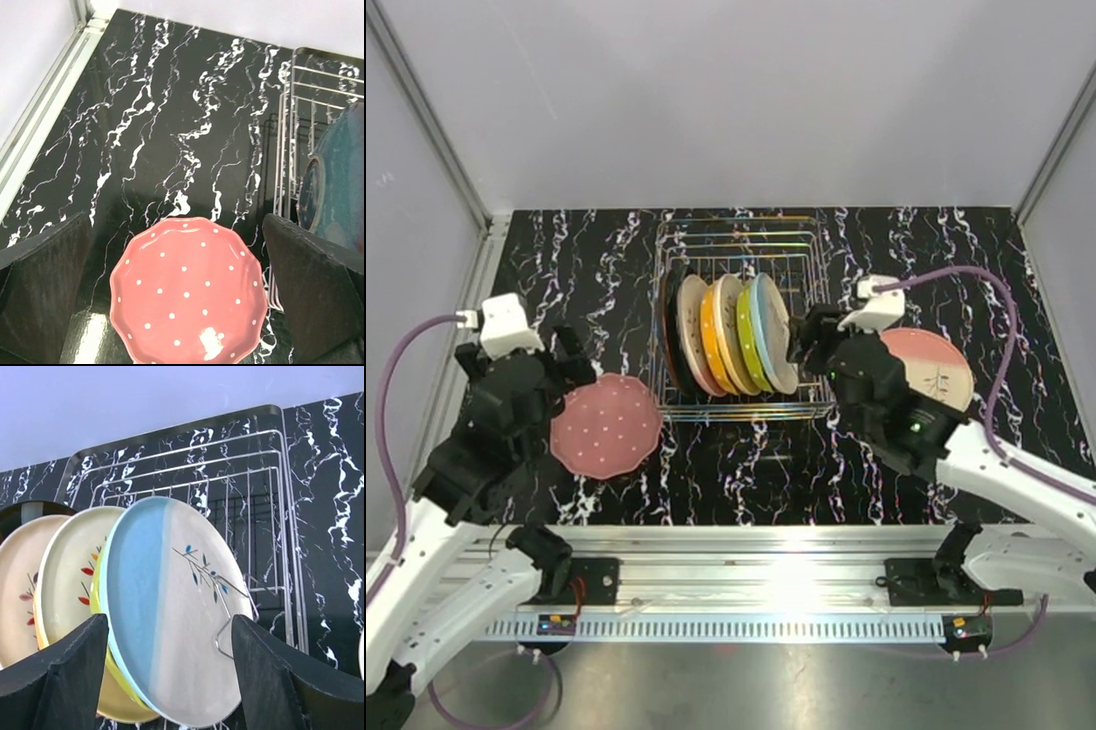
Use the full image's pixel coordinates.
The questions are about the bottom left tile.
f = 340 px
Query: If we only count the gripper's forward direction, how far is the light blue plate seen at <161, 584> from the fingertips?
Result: Approx. 10.2cm.
